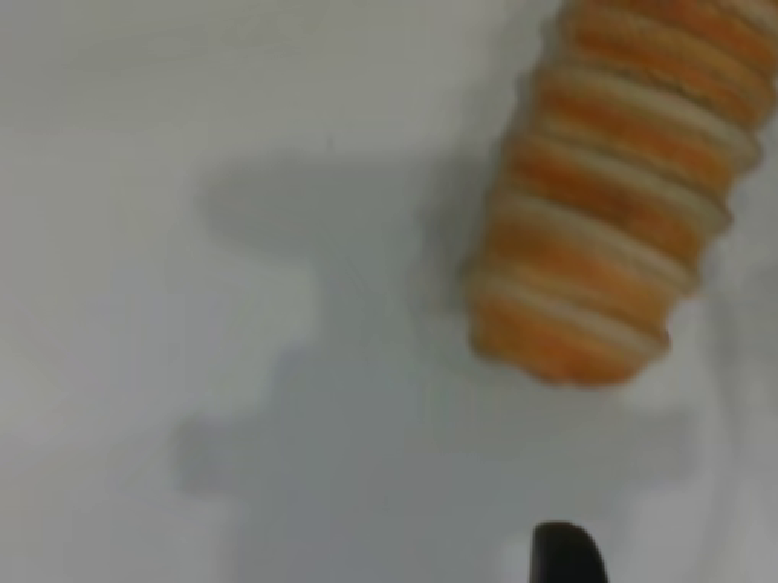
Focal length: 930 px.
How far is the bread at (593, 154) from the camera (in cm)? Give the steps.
Physical size ≈ 6.4 cm
Edge pixels: (511, 120), (728, 210)
Size in pixels = √((728 − 511)² + (210 − 120)²) = 235 px
Distance = focal length × physical size ÷ size in pixels = 930 × 6.4 ÷ 235 = 25.3 cm
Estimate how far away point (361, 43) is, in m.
0.282
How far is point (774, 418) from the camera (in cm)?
29.3
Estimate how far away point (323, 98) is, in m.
0.283
